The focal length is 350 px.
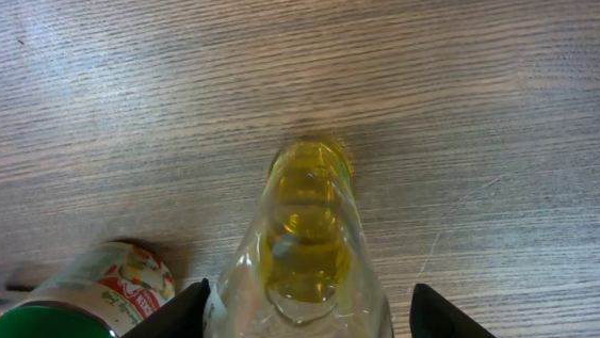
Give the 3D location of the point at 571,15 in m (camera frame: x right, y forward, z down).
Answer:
(0.133, 0.164, -0.075)

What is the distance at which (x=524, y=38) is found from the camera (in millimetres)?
169

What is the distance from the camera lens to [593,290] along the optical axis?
8.19 inches

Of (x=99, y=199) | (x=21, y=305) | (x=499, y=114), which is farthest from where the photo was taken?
(x=99, y=199)

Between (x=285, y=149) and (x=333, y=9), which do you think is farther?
(x=285, y=149)

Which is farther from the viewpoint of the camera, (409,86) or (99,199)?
(99,199)

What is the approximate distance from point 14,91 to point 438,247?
0.844ft

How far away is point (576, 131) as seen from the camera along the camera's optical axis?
7.10 inches

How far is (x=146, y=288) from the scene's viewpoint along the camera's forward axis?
0.192 meters

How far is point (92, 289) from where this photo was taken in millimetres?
169

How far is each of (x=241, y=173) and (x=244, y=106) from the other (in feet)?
0.125

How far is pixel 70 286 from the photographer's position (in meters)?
0.168

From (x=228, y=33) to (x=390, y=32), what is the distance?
3.22 inches

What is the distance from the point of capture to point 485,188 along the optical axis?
0.193 metres

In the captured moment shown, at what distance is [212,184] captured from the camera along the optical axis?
202mm

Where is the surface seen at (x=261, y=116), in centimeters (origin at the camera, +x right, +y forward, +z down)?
(-2.1, 18.9, -2.8)

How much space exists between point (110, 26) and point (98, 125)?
0.054m

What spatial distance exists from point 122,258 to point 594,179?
0.270m

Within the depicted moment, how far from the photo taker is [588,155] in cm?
18.4

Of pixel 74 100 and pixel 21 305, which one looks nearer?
pixel 21 305

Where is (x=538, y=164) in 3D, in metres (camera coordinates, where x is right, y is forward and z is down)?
(0.133, 0.187, -0.002)

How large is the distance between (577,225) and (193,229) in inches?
8.96

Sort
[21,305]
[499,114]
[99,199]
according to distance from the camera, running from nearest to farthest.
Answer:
1. [21,305]
2. [499,114]
3. [99,199]
